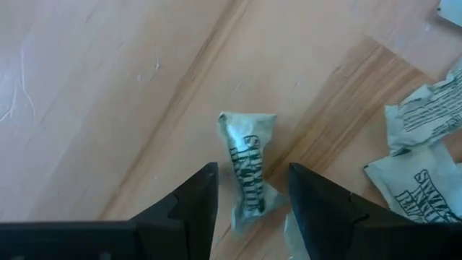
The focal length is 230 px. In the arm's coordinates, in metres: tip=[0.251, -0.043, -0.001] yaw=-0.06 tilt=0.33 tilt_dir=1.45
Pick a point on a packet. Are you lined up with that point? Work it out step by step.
Packet: at (244, 128)
Going straight down, the gripper lands at: (254, 172)
Gap right in the picture ≈ -0.006 m
Gap up in the picture ≈ 0.021 m
Picture right, in the arm's axes = (cos(yaw), sin(yaw)) = (cos(-0.06), sin(-0.06)) = (0.998, -0.060)
Picture up, in the arm's axes = (-sin(yaw), cos(yaw)) = (0.060, 0.998)
Move = gap right × picture right + gap up × picture up = -0.006 × (0.998, -0.060) + 0.021 × (0.060, 0.998) = (-0.005, 0.021) m
Goal = tip + move = (0.251, -0.043) + (-0.005, 0.021) = (0.246, -0.022) m
Distance to move = √((-0.005)² + 0.021²) = 0.022 m
Lined up (within 0.02 m)? 0.022 ≥ 0.02, so no
